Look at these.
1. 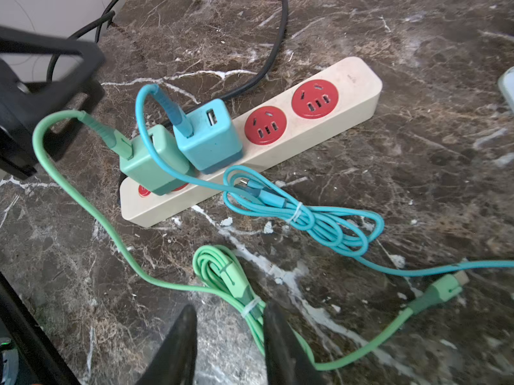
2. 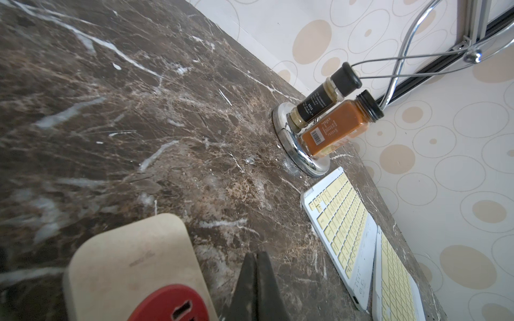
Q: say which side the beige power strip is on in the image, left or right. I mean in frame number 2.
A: Left
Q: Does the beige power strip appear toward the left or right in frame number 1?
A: Right
